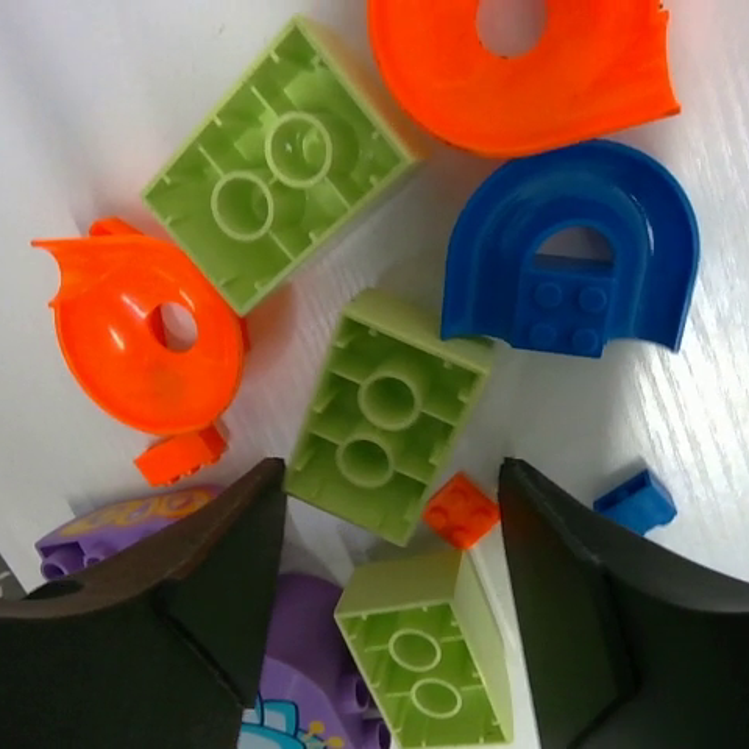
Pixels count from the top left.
Is the studded lime green brick at (306, 141) on the gripper's right or left side?
[1] left [2] right
Answer: [1]
Is the studded lime green brick at (306, 141) still farther away than 2 inches along the line the tool tip is pointing?
[1] No [2] Yes
Answer: [1]
